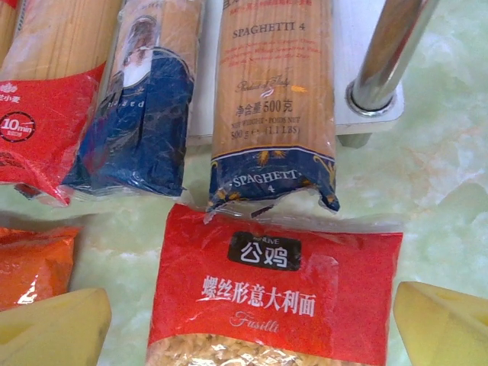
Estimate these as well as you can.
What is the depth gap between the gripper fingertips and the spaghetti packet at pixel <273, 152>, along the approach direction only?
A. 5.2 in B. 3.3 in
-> B
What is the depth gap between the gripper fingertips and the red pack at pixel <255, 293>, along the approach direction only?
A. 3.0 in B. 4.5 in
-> A
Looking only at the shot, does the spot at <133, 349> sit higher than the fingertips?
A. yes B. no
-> B
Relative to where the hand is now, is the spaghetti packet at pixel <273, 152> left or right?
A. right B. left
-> A
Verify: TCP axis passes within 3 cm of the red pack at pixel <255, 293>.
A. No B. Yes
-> A
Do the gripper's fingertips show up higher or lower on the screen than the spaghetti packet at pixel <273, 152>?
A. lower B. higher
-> A
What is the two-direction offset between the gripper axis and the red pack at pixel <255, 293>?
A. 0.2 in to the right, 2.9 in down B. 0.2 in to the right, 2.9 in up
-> A
